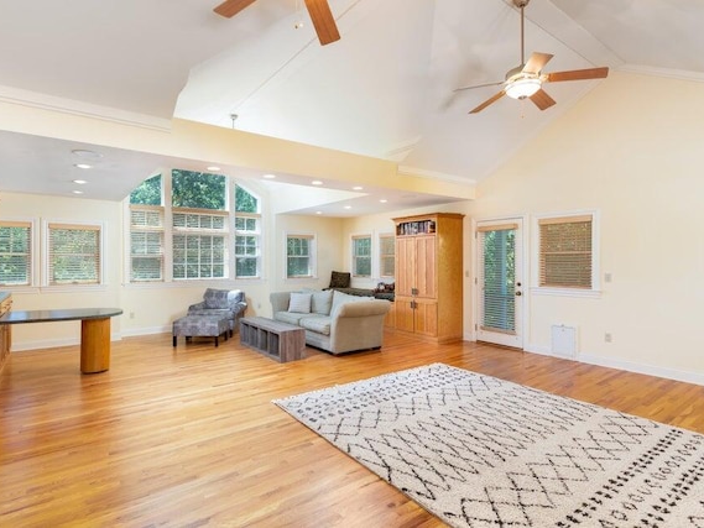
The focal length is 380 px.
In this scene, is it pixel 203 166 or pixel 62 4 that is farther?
pixel 203 166

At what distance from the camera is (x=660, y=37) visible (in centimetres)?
407

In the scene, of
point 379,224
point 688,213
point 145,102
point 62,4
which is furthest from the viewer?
point 379,224

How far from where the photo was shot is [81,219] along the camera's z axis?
21.2 feet

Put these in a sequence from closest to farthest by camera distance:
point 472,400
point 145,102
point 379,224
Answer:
point 145,102, point 472,400, point 379,224

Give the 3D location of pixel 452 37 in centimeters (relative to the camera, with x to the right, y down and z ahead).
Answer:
(107, -243, 417)

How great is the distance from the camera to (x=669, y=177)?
4.80 metres

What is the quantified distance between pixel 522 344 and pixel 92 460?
5.80 m

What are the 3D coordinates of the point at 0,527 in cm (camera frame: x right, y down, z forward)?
(-187, 140, 198)

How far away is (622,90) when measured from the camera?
515 cm

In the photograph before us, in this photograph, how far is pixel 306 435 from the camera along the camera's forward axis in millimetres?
3135

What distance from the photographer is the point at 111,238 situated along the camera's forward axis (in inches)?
264

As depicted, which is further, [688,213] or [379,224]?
[379,224]

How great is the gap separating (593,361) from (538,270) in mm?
1463

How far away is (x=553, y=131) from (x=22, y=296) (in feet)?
28.4

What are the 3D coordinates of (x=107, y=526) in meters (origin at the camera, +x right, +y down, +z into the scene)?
(-1.31, 1.40, 2.01)

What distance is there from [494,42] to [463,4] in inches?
26.4

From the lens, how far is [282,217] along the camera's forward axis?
9119mm

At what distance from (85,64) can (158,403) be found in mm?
3035

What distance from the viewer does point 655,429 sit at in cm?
330

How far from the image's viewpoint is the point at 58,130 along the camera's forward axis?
3134 mm

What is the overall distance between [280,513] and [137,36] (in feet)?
10.3

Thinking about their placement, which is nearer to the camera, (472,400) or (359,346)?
(472,400)
